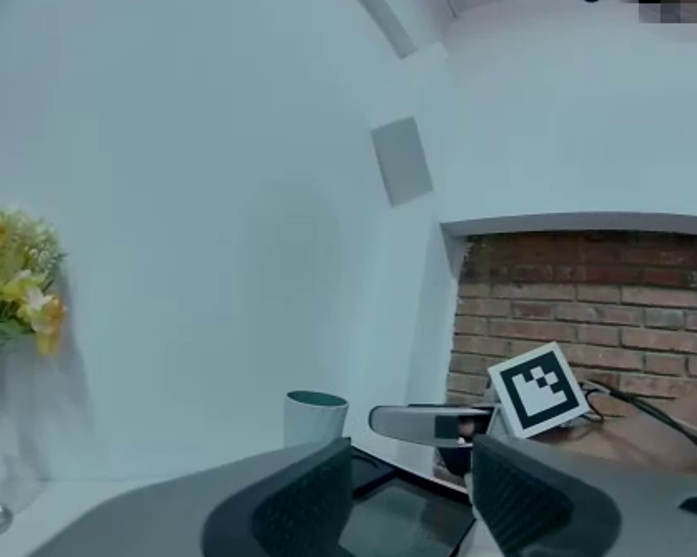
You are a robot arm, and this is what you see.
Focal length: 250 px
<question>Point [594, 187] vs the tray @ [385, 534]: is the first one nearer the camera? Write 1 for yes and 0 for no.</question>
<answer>0</answer>
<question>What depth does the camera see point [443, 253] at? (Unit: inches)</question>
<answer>26.4 in</answer>
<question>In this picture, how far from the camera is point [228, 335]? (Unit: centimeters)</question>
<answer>41.3 cm</answer>
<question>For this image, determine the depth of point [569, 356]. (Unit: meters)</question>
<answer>0.434 m</answer>
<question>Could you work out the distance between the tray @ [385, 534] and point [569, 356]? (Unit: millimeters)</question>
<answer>574 mm</answer>
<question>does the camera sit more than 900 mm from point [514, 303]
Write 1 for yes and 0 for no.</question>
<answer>0</answer>
